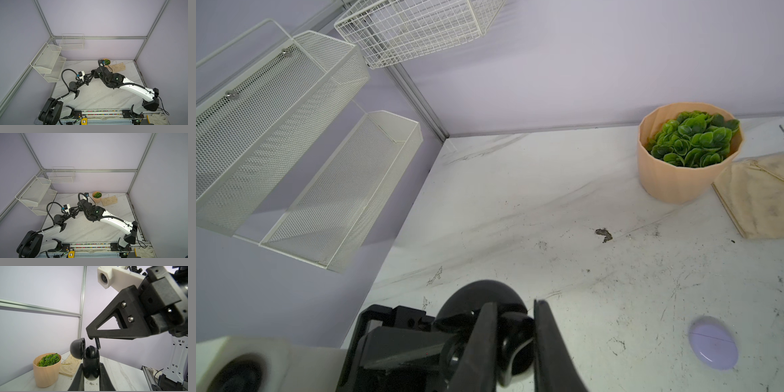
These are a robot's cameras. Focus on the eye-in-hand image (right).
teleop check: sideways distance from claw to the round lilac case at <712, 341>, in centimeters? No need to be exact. 26 cm to the right or so.
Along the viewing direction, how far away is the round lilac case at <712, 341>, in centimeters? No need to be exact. Looks like 30 cm.
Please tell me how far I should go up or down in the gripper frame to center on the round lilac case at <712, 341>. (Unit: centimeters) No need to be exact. About 22 cm down.
